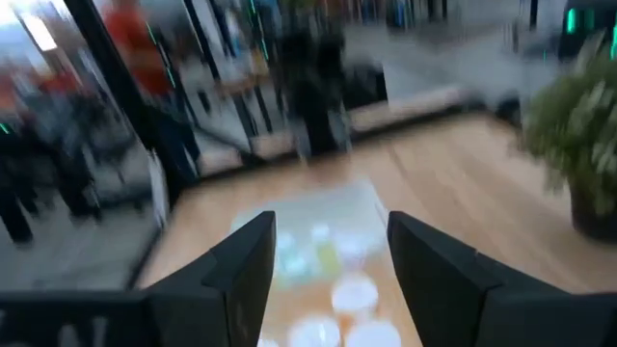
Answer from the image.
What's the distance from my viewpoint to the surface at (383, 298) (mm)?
357
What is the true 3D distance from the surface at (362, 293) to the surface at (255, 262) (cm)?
24.0
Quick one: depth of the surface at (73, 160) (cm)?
69.7
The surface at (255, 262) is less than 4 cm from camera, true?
No.
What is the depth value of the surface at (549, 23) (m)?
2.970
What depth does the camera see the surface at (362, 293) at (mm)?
292
